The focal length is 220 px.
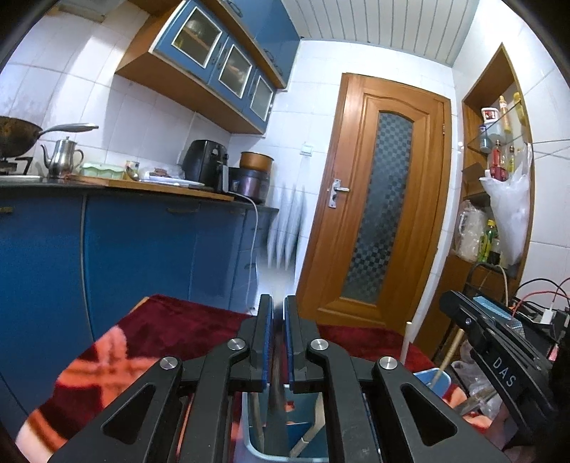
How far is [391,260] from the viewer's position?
1270 mm

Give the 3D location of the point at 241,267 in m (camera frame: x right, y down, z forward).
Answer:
(-0.230, 0.139, 1.266)

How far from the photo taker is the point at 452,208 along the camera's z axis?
1.103 metres

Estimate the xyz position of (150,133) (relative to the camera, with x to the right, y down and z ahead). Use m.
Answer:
(-0.689, -0.586, 0.912)

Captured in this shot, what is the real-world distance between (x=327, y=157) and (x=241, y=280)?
950 mm

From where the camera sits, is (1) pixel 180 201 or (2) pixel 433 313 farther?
(2) pixel 433 313

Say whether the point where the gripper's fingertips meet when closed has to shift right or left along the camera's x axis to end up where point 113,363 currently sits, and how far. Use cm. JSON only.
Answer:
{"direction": "left", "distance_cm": 20.0}

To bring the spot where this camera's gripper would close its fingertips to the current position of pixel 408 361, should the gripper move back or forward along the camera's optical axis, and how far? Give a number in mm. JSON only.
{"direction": "forward", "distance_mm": 186}

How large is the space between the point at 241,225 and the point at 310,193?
55.7cm

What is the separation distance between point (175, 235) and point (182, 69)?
0.713 meters

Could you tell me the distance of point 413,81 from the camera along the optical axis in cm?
107.4

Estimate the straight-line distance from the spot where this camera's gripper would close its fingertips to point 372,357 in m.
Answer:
0.305

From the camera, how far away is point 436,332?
3.100ft

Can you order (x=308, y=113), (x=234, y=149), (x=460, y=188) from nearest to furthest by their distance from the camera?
1. (x=460, y=188)
2. (x=308, y=113)
3. (x=234, y=149)

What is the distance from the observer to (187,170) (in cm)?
102.9

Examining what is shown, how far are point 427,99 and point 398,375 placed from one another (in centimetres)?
179.0

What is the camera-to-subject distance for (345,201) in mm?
1286

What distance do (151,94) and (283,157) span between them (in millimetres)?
974

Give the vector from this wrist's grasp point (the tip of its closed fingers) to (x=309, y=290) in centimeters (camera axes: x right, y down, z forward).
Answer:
(18.8, 26.8, 127.2)

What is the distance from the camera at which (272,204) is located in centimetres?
152.6

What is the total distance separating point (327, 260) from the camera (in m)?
1.352

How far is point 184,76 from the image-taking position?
686 mm

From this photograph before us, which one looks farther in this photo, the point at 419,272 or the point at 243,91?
the point at 419,272

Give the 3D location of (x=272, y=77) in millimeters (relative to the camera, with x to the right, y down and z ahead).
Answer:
(-58, -1180, 1239)

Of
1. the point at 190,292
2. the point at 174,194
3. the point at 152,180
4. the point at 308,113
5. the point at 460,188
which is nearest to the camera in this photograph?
the point at 174,194

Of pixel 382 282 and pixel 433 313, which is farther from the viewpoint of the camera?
pixel 382 282

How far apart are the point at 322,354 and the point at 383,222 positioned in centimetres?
135.2
